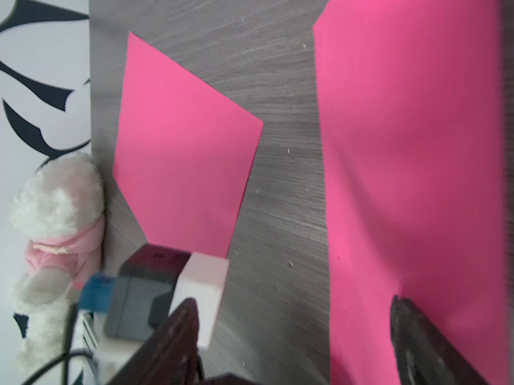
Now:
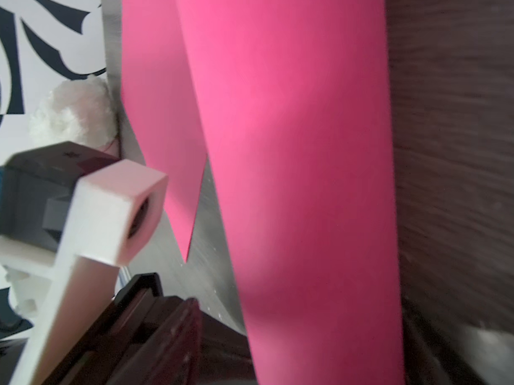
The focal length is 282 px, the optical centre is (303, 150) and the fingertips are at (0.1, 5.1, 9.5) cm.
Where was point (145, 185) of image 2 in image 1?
[224, 272]
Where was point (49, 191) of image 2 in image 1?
[155, 290]
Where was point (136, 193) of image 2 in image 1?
[222, 281]
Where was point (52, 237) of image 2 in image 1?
[153, 329]
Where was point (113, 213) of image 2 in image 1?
[207, 301]
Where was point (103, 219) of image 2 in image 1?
[199, 307]
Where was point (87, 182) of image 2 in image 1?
[185, 278]
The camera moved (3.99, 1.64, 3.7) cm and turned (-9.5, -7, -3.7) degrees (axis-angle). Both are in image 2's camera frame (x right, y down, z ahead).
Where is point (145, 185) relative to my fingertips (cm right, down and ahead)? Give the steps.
Match in image 1: (224, 272)
Lens distortion: small
With the camera's turn undone = (224, 272) rotated by (9.5, 7, 3.7) degrees = (258, 214)
Disparity in x = 258 − 145 = 113 px
Pixels from centre = 258 − 303 = -45 px
Depth = (focal length × move right − pixels from centre × move ahead) / disparity = (282 × 3.99 − (-45) × 3.7) / 113 = (1125.18 − (-166.5)) / 113 = 1291.68 / 113 = 11.4 cm
Right of the camera = (x − centre x) × depth / focal length = (145 − 303) × 11.4 / 282 = -6.4 cm
Down from the camera = (y − centre y) × depth / focal length = (185 − 150) × 11.4 / 282 = 1.4 cm
From the fingertips = (right, down, depth) − fingertips = (-6.4, 1.4, 11.4) − (0.1, 5.1, 9.5) = (-6.5, -3.7, 1.9) cm
Would the fingertips close on that exact spot? no
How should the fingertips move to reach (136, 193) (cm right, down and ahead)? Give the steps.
Match in image 1: (222, 281)
Lens distortion: small
With the camera's turn undone = (222, 281) rotated by (9.5, 7, 3.7) degrees = (256, 221)
Disparity in x = 256 − 136 = 120 px
Pixels from centre = 256 − 303 = -47 px
Depth = (focal length × move right − pixels from centre × move ahead) / disparity = (282 × 3.99 − (-47) × 3.7) / 120 = (1125.18 − (-173.9)) / 120 = 1299.08 / 120 = 10.8 cm
Right of the camera = (x − centre x) × depth / focal length = (136 − 303) × 10.8 / 282 = -6.4 cm
Down from the camera = (y − centre y) × depth / focal length = (193 − 150) × 10.8 / 282 = 1.6 cm
From the fingertips = (right, down, depth) − fingertips = (-6.4, 1.6, 10.8) − (0.1, 5.1, 9.5) = (-6.5, -3.5, 1.3) cm
Would the fingertips close on that exact spot? no
